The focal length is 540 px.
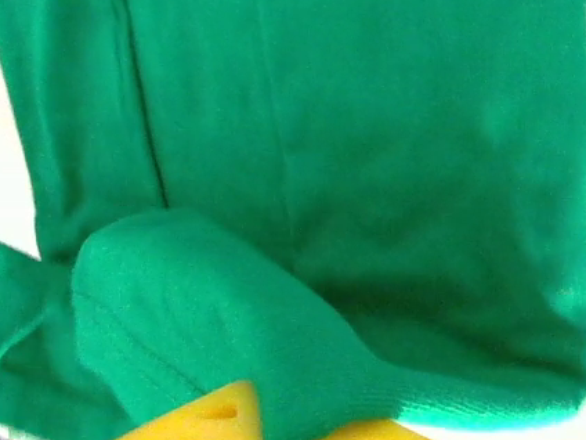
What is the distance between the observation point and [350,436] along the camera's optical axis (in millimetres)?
72

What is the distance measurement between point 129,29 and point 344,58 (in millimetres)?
102

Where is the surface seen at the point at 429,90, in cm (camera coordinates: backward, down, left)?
(-15.3, -3.6, -3.8)

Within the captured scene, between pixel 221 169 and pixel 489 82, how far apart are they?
0.104m

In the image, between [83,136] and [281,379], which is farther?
[83,136]

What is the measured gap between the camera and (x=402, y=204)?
0.169 metres

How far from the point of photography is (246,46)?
18.3cm

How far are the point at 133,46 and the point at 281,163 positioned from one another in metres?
0.085

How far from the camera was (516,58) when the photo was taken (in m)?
0.137

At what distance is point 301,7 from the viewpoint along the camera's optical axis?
6.53 inches

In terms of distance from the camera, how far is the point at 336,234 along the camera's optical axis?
18.6cm

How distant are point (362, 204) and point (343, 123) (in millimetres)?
27

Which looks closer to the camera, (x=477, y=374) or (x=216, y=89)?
(x=477, y=374)

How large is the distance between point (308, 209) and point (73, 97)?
0.133m

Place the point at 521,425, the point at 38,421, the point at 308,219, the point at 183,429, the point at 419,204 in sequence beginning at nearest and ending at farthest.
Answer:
the point at 183,429, the point at 521,425, the point at 419,204, the point at 308,219, the point at 38,421

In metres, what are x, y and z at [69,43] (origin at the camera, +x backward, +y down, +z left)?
(-0.233, -0.078, 0.099)

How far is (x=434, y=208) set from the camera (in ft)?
0.539

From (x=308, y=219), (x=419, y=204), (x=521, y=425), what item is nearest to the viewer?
(x=521, y=425)

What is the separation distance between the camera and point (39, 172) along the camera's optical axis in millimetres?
281

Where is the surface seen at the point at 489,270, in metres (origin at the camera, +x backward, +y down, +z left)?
(-0.160, 0.014, -0.057)

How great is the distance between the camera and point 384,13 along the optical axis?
0.499 feet

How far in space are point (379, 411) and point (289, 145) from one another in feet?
0.388

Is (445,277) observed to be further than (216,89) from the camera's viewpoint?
No
